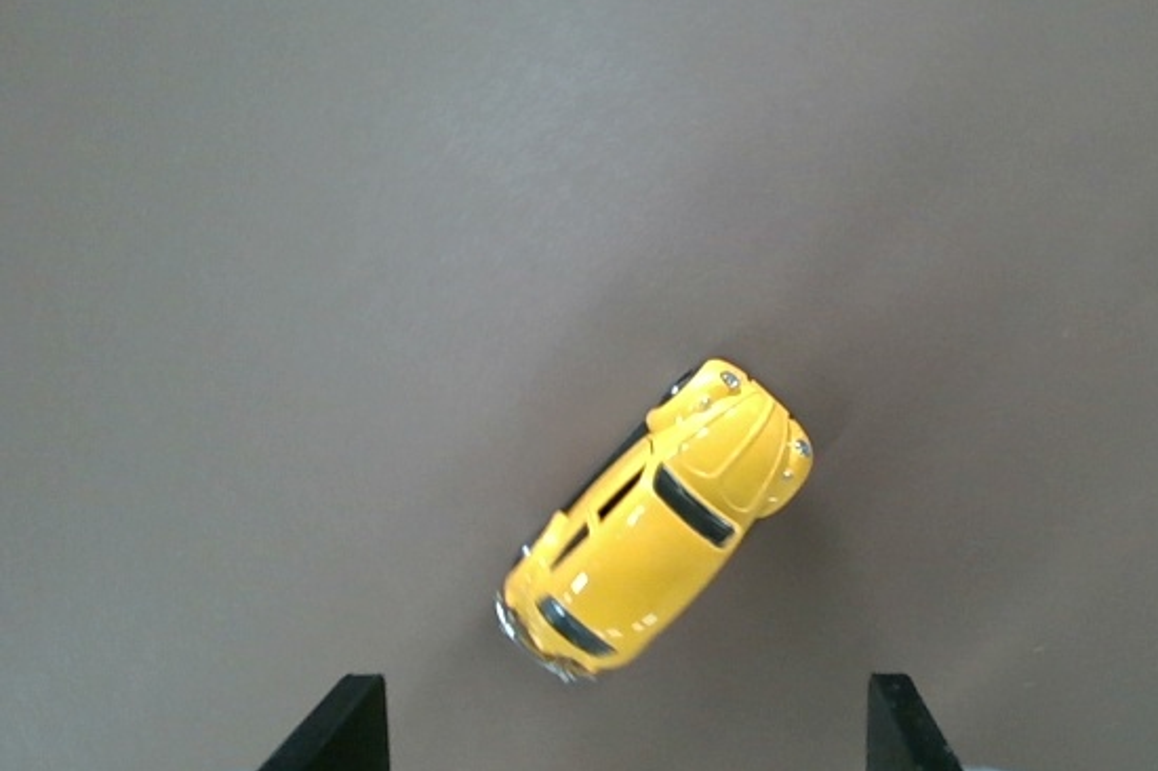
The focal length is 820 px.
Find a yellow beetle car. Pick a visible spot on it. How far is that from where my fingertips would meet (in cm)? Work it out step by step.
Where the fingertips would meet: at (629, 688), depth ≈ 16.4 cm
Yellow beetle car: at (719, 456), depth ≈ 23.4 cm
Forward = object depth - fingertip depth = 23.4 - 16.4 = 7.0 cm
Right of the fingertips ≈ 2.1 cm
Down from the fingertips ≈ -4.0 cm
Total distance = √(forward² + right² + down²) = √(7.0² + 2.1² + (-4.0)²) = 8.3 cm
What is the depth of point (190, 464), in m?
0.251
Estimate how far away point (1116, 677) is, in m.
0.280
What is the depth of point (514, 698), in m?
0.269
